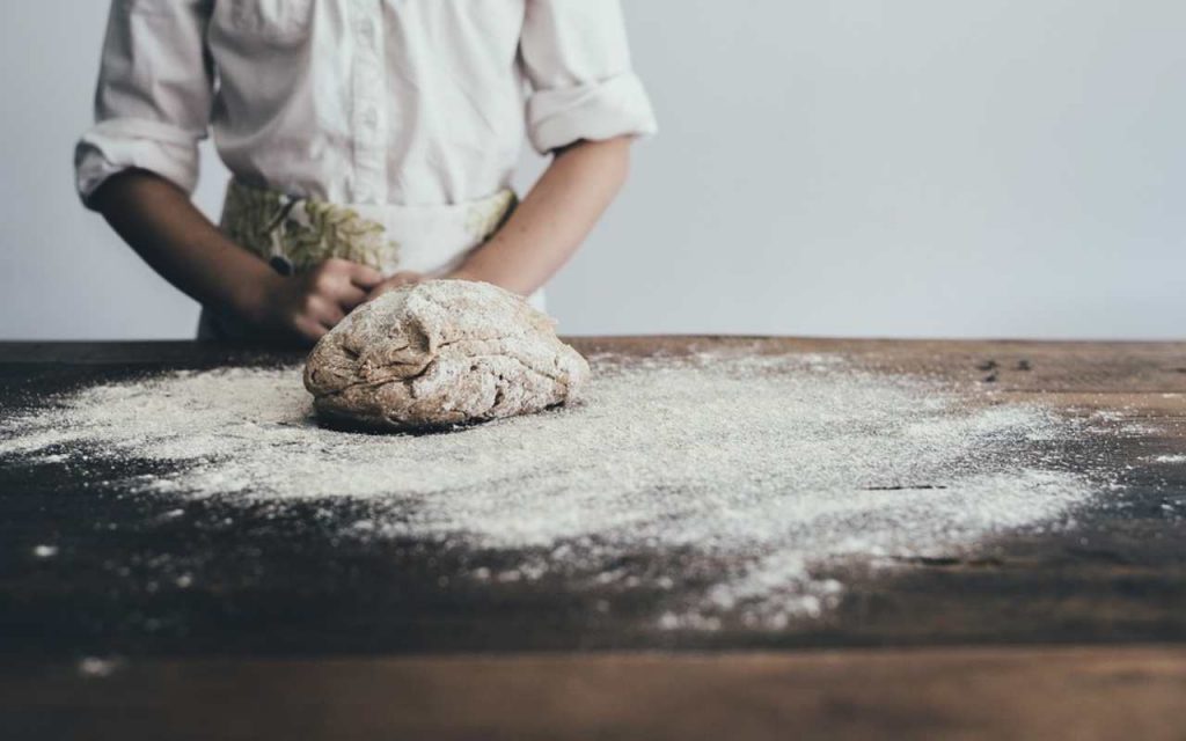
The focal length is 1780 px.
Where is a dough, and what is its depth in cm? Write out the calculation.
Pixel: (440, 360)
Edge pixels: (305, 371), (576, 351)
Size in pixels = sqrt((576 - 305)^2 + (371 - 351)^2) = 272 px
Physical size ≈ 23.0 cm
Depth = focal length * physical size / size in pixels = 1780 * 23.0 / 272 = 150.5 cm
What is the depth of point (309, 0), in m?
1.892
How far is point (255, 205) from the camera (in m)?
1.955
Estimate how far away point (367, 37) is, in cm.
190.9
